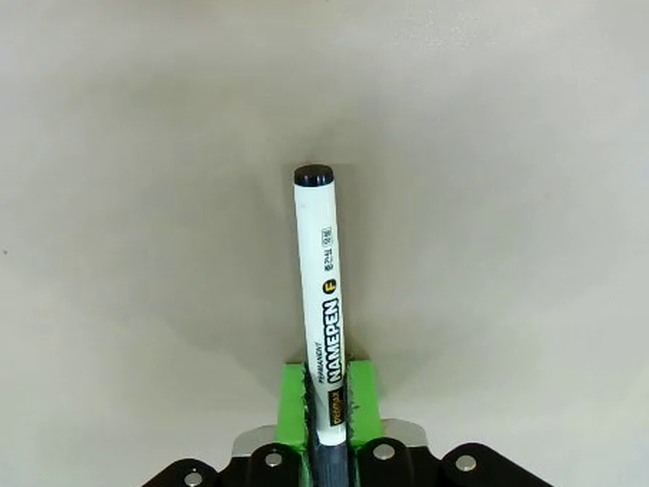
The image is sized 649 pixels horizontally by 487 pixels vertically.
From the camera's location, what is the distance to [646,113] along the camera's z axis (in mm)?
126

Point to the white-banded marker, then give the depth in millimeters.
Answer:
[323,304], 129 millimeters

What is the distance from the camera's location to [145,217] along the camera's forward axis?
0.133 metres

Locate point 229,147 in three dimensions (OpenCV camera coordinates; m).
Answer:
(-0.024, -0.024, 0.126)

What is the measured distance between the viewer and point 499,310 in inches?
5.94

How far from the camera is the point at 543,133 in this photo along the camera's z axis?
12.8 cm

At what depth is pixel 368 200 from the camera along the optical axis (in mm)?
134

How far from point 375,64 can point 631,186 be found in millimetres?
85

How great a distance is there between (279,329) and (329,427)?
3.2 cm

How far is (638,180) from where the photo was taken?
13.4cm

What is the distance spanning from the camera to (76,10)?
4.27 inches

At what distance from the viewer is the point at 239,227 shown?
13.6 centimetres

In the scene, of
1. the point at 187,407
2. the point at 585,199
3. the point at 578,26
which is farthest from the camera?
the point at 187,407

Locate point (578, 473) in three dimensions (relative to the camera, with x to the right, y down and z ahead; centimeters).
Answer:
(11.1, 10.0, 19.1)

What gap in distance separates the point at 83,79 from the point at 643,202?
163 mm

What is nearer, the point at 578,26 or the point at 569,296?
the point at 578,26

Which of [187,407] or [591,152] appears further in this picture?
[187,407]

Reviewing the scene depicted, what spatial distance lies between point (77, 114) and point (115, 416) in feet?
0.340
